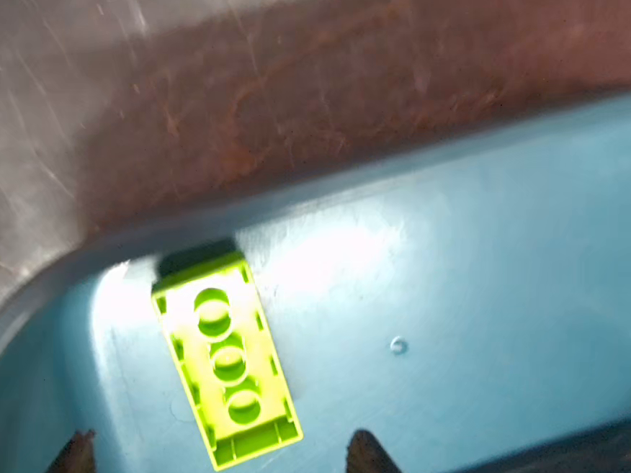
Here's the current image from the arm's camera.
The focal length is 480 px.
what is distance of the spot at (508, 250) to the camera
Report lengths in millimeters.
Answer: 190 millimeters.
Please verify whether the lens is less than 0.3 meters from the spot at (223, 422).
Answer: Yep.
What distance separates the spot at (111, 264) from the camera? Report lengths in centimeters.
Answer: 9.0 centimeters.
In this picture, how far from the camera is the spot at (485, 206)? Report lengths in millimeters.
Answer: 183 millimeters.
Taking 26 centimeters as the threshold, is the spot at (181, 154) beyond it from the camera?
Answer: Nope.
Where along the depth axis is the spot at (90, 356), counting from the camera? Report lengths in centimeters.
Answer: 15.6 centimeters.
